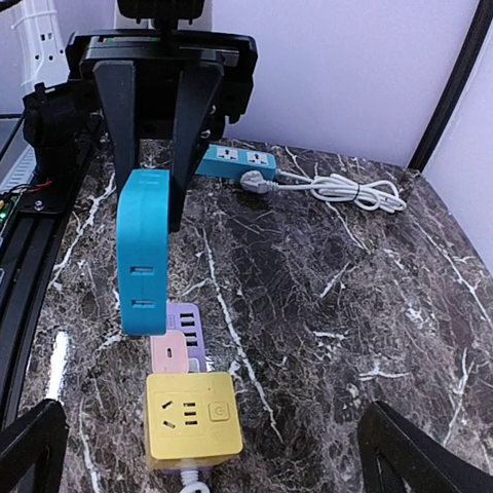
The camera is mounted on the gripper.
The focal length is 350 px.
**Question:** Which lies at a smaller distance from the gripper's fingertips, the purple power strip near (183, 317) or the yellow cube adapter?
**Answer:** The yellow cube adapter

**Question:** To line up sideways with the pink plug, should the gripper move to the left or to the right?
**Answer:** Left

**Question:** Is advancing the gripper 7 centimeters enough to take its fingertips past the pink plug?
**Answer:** No

